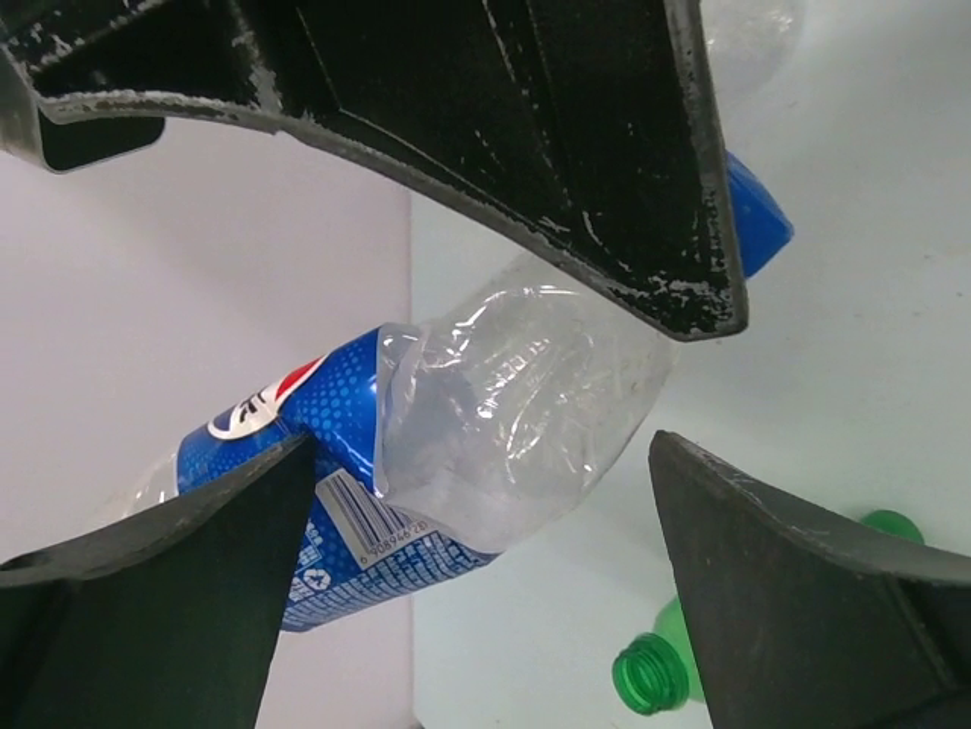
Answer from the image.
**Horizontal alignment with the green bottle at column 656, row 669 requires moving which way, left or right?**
Right.

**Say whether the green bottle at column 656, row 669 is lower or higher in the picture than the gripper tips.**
Lower.

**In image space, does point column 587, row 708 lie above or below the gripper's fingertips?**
Below.

